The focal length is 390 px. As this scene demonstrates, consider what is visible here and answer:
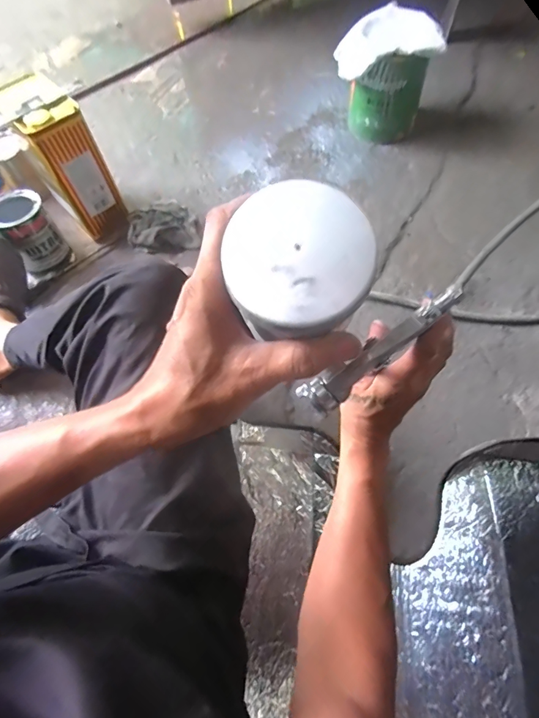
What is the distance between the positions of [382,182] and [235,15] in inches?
31.70

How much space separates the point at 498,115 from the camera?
38.52 inches

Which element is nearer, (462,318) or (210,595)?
(210,595)

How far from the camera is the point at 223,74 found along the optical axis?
1.154 metres

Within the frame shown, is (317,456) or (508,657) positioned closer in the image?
(508,657)

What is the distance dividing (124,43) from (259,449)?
133.3 centimetres

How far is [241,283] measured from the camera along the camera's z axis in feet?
0.662

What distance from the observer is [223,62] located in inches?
46.01

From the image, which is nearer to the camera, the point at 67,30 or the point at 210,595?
the point at 210,595

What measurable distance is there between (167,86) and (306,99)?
1.324 ft

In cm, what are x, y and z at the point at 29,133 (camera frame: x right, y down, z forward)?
(-39.6, -37.2, 67.1)

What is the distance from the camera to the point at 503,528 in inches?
20.14

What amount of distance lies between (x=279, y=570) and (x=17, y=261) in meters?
0.699

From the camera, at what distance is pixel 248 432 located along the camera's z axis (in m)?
0.629

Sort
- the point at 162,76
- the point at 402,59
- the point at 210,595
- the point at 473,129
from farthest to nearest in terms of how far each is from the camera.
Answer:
the point at 162,76, the point at 473,129, the point at 402,59, the point at 210,595

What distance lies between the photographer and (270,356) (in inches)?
8.70

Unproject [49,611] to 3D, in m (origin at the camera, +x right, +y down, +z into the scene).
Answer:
(-0.167, 0.192, 0.301)

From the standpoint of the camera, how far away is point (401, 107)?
89.7 cm

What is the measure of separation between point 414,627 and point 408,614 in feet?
0.050

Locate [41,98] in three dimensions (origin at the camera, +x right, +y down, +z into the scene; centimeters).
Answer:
(-39.9, -45.6, 71.6)

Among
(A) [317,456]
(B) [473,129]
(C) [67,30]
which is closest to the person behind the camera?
(A) [317,456]

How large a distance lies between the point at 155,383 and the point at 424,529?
481 millimetres

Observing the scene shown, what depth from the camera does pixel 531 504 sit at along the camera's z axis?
53.4cm
